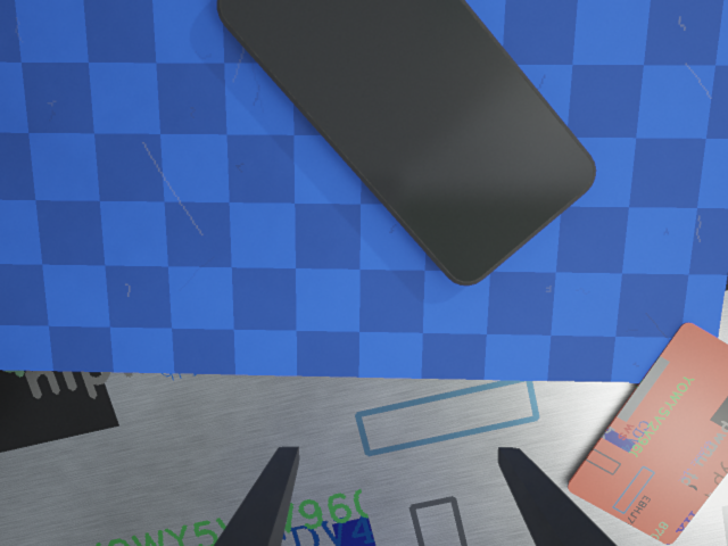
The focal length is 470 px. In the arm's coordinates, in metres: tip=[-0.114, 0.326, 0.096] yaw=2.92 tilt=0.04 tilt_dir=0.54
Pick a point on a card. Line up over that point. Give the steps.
Card: at (664, 440)
Going straight down, the gripper lands at: (391, 364)
Error right in the picture ≈ 0.114 m
Error up in the picture ≈ -0.032 m
Picture right, in the arm's axes = (cos(yaw), sin(yaw)) = (cos(2.92), sin(2.92)) = (-0.976, 0.220)
Picture up, in the arm's axes = (-sin(yaw), cos(yaw)) = (-0.220, -0.976)
Move = error right × picture right + error up × picture up = 0.114 × (-0.976, 0.220) + (-0.032) × (-0.220, -0.976) = (-0.104, 0.056) m
Goal = tip + move = (-0.114, 0.326) + (-0.104, 0.056) = (-0.218, 0.382) m
Length of the move = √((-0.104)² + 0.056²) = 0.118 m
Lined up to begin with (within 0.02 m)? 0.118 ≥ 0.02, so no
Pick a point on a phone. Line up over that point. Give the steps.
Phone: at (423, 118)
Going straight down, the gripper lands at: (391, 364)
Error right in the picture ≈ 0.010 m
Error up in the picture ≈ 0.096 m
Picture right, in the arm's axes = (cos(yaw), sin(yaw)) = (cos(2.92), sin(2.92)) = (-0.976, 0.220)
Picture up, in the arm's axes = (-sin(yaw), cos(yaw)) = (-0.220, -0.976)
Move = error right × picture right + error up × picture up = 0.010 × (-0.976, 0.220) + 0.096 × (-0.220, -0.976) = (-0.031, -0.091) m
Goal = tip + move = (-0.114, 0.326) + (-0.031, -0.091) = (-0.145, 0.235) m
Length of the move = √((-0.031)² + (-0.091)²) = 0.096 m
Lined up to begin with (within 0.02 m)? 0.096 ≥ 0.02, so no
